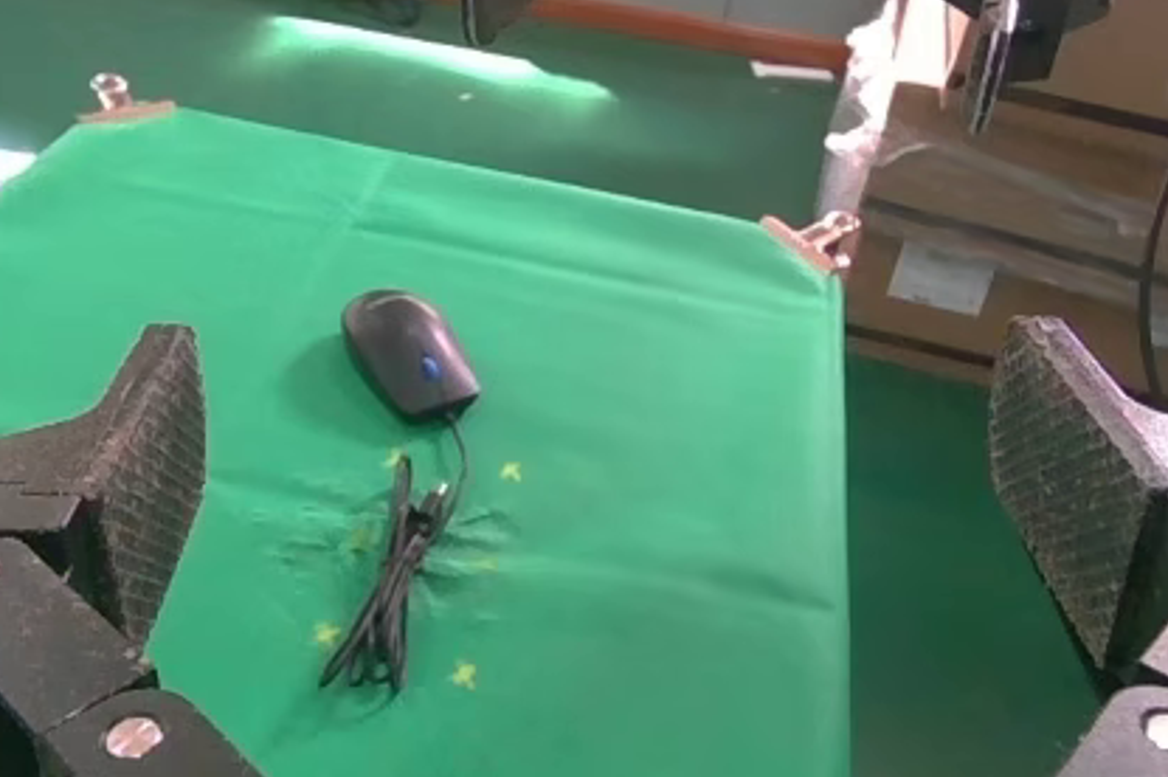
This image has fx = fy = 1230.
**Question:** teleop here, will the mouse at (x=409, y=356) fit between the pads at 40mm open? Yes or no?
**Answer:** No.

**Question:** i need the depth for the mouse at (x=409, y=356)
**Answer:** 70.2cm.

